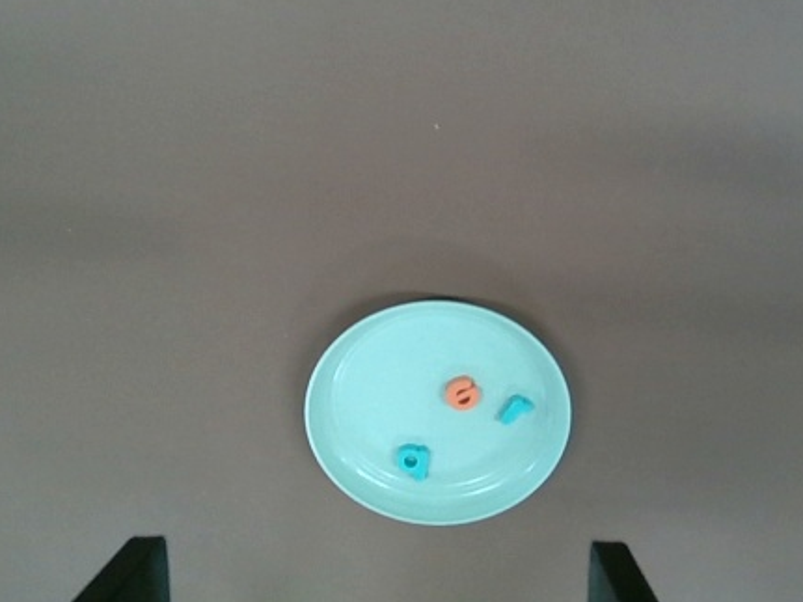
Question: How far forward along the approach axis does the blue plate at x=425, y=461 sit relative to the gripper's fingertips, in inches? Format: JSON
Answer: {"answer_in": 15.6}

